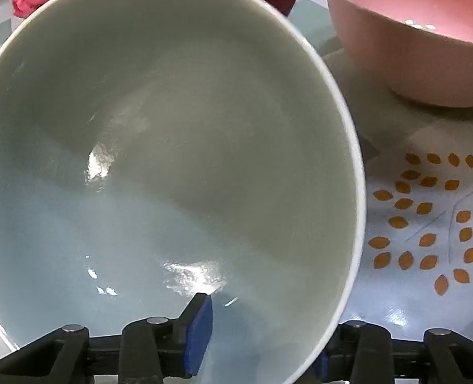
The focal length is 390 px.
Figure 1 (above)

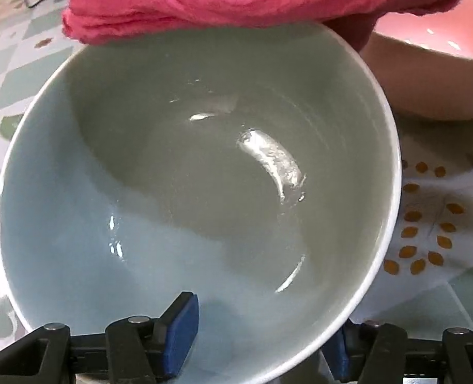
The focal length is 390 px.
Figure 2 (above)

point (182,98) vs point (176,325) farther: Point (182,98).
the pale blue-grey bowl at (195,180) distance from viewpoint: 18 centimeters.
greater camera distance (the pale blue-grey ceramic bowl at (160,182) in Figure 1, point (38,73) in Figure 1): The pale blue-grey ceramic bowl at (160,182) in Figure 1.
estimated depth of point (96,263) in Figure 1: 17 centimeters.
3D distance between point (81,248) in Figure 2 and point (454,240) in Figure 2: 19 centimeters.
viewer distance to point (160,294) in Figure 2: 17 centimeters.
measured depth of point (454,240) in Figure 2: 19 centimeters.
